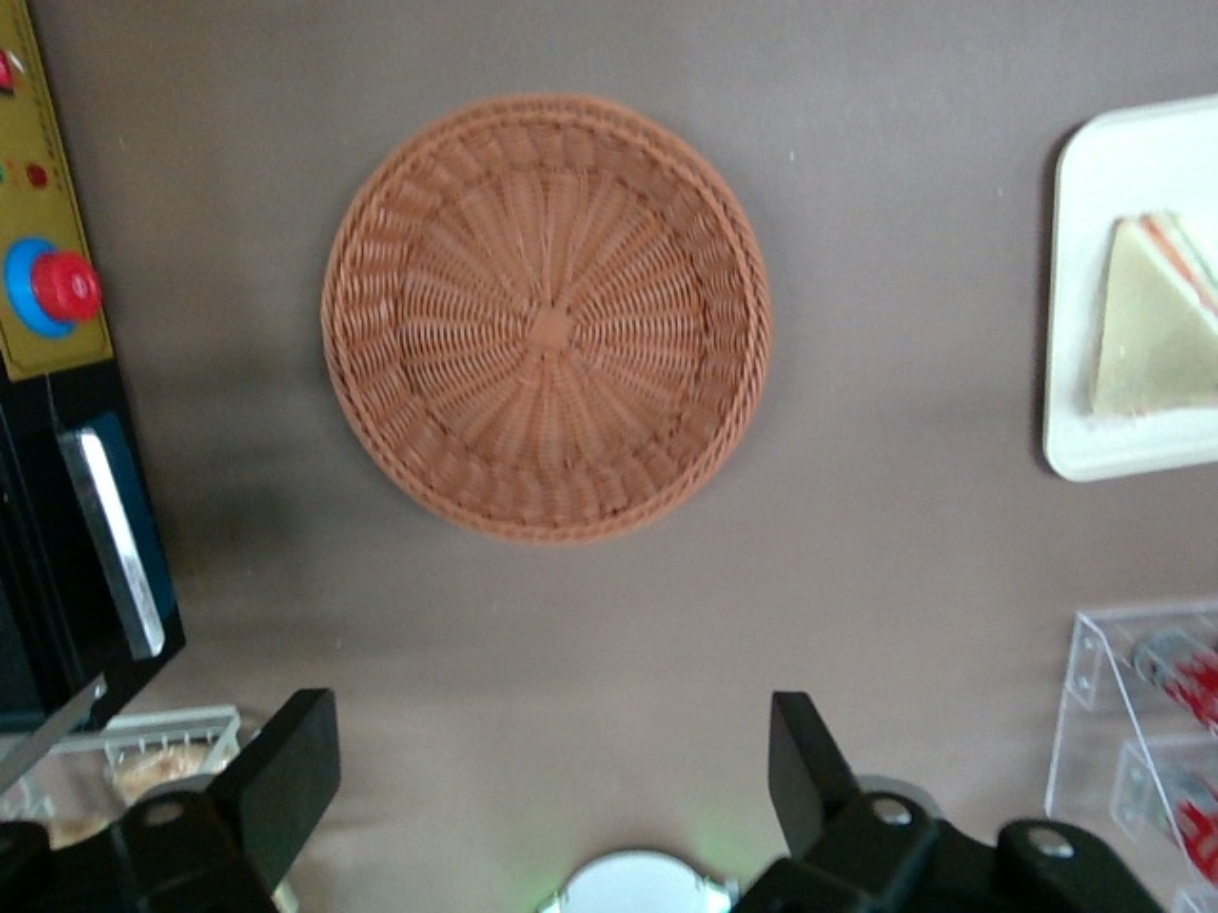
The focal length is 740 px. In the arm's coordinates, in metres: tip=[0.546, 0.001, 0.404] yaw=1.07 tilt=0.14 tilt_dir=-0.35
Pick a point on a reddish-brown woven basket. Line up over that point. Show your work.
Reddish-brown woven basket: pixel (547, 318)
Going straight down, the gripper lands at: (581, 377)
Offset right in the picture: about -0.023 m
Offset up in the picture: about 0.042 m
Picture right, in the arm's axes = (cos(yaw), sin(yaw)) = (cos(1.07), sin(1.07)) = (0.480, 0.877)
Picture up, in the arm's axes = (-sin(yaw), cos(yaw)) = (-0.877, 0.480)
Move = offset right * picture right + offset up * picture up = -0.023 * (0.480, 0.877) + 0.042 * (-0.877, 0.480) = (-0.048, 0.000) m
Target = tip + move = (0.546, 0.001) + (-0.048, 0.000) = (0.498, 0.001) m
Length of the move = sqrt((-0.048)^2 + 0.000^2) = 0.048 m
Lined up already (within 0.02 m)? 0.048 >= 0.02, so no
